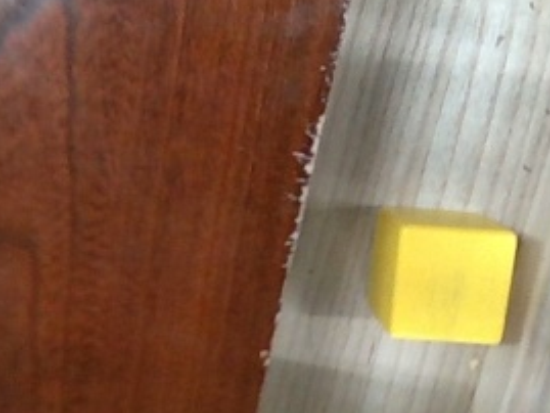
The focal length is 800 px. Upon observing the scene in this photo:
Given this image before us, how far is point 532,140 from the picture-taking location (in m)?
0.37

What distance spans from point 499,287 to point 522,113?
8.8 cm

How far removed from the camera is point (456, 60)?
36.8cm

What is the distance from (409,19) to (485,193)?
87 millimetres

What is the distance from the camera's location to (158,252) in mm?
284

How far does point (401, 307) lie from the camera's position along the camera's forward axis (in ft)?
1.08

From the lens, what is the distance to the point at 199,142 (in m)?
0.28

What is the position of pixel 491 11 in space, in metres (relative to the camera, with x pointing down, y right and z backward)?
(-0.086, 0.096, -0.366)

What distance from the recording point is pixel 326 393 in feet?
1.26

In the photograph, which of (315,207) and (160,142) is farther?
(315,207)

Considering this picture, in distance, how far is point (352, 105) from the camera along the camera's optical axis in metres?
0.37

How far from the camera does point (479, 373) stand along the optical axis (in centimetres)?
38.4

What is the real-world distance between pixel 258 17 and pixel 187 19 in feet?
0.08

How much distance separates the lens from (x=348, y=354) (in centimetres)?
38.3

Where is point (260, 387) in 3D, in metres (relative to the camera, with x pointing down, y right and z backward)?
(0.068, -0.006, -0.294)

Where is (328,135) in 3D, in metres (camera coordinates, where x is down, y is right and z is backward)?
(-0.032, 0.024, -0.369)

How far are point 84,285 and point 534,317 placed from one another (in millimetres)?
198

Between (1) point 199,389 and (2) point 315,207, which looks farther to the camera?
(2) point 315,207

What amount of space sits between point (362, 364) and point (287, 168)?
142 mm

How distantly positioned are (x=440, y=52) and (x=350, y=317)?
12.9 centimetres
